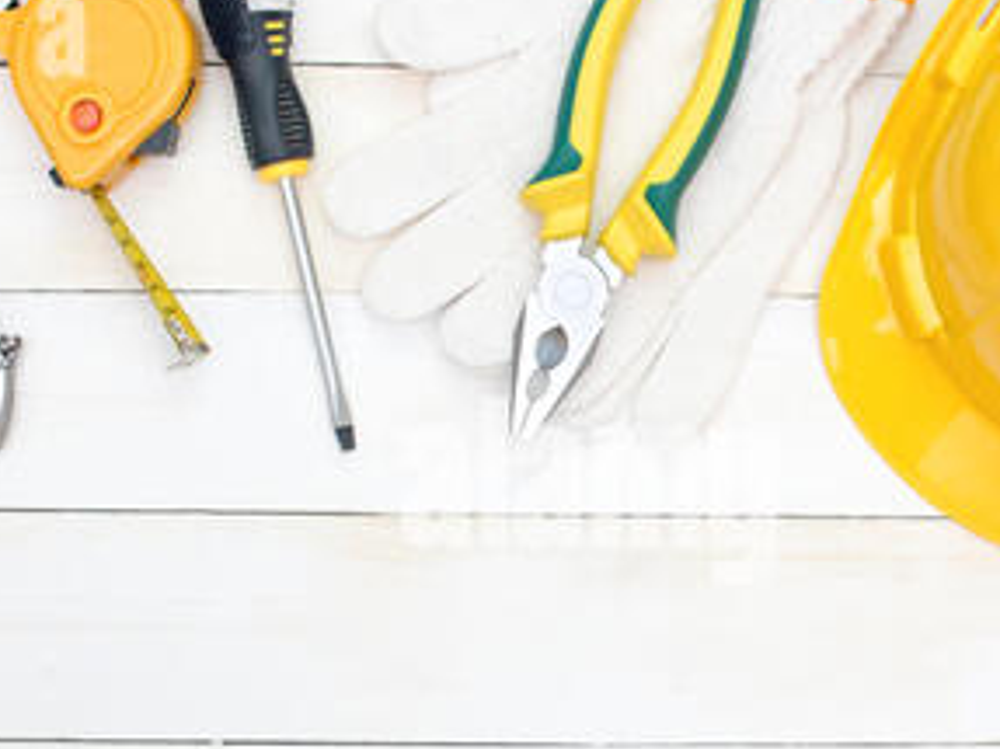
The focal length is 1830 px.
### The pliers jaw @ <559, 332> less wide than 10 mm?
a) Yes
b) No
b

### How wide is the screwdriver metal shaft @ <318, 318> from the gripper's point of view?
5 mm

### If I set the screwdriver metal shaft @ <318, 318> beside the pliers jaw @ <559, 332>, which one is bigger?
a) the screwdriver metal shaft
b) the pliers jaw
a

### What is the distance between the camera and the screwdriver metal shaft @ <318, 318>?
a) 630 mm
b) 1228 mm
a

### Give the depth of the yellow tape measure @ <155, 283> relative to the camera.
a) 630 mm
b) 378 mm
a

